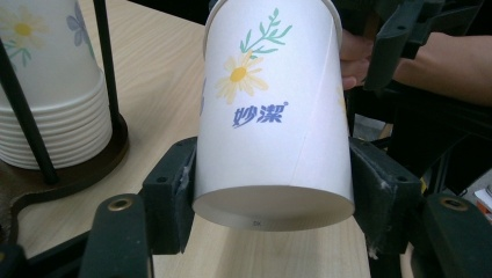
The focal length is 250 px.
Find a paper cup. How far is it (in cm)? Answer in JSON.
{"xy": [274, 176], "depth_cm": 5.9}
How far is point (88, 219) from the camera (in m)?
0.16
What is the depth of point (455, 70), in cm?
27.2
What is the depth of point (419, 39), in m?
0.10
